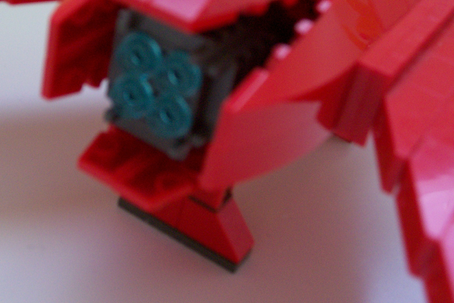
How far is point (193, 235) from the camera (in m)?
0.172
